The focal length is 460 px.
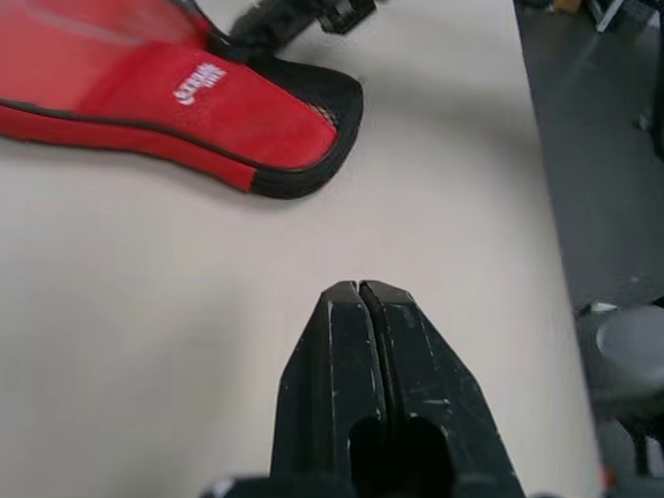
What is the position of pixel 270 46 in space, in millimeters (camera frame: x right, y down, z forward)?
(-38, -126, 283)

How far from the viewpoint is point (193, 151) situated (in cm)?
21.9

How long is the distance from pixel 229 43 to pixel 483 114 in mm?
172

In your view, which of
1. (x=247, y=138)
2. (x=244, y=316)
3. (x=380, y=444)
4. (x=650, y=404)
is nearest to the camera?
(x=380, y=444)

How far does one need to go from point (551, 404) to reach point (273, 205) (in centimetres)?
15.1

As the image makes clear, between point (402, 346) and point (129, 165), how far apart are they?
192mm

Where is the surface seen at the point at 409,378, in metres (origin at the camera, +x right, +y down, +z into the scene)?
(0.011, 0.019, 0.065)

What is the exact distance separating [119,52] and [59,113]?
0.191 ft

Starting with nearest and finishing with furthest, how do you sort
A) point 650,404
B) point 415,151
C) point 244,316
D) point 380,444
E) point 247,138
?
point 380,444
point 244,316
point 247,138
point 415,151
point 650,404

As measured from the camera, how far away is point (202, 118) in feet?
0.731

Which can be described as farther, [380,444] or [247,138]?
[247,138]

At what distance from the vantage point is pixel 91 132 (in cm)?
21.5

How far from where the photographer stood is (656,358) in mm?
342

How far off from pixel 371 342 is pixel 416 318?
0.011 metres

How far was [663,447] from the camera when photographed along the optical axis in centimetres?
33.6

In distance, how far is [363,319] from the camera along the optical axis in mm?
75

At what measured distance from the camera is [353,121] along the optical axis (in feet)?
0.866

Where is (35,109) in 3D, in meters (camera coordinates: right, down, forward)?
(-0.141, -0.067, 0.211)

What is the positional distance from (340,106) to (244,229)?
4.19 inches

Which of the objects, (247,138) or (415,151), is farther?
(415,151)

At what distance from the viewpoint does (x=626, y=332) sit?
0.365 metres

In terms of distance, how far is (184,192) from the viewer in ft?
0.706

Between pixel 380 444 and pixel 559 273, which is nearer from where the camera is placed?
pixel 380 444
